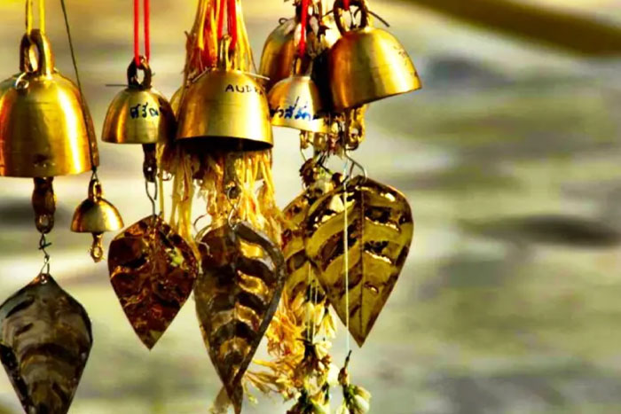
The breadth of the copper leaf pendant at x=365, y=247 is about 5.9 cm.
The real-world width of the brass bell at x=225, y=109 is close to 5.4 cm.
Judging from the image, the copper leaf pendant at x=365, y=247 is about 9.6 cm long.
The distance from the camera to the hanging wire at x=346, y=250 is 83.3 cm.
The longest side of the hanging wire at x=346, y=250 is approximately 11.7 cm.
